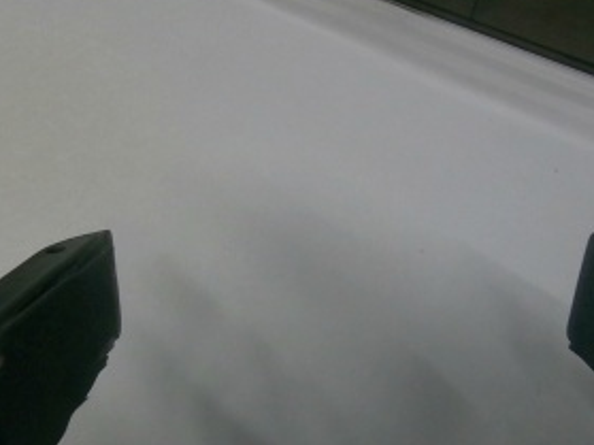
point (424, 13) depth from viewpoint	220 millimetres.
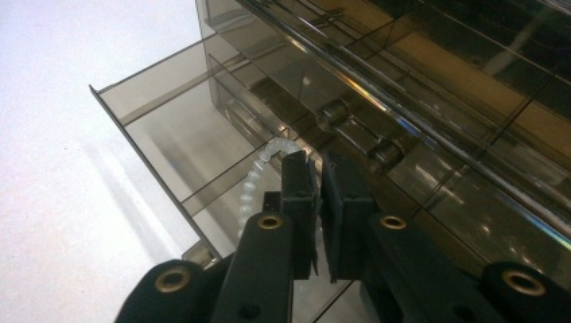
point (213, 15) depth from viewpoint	153 millimetres.
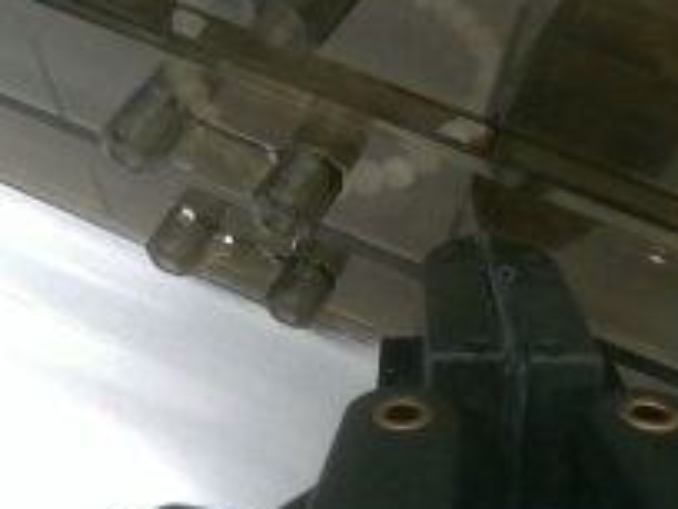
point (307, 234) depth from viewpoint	128 millimetres.
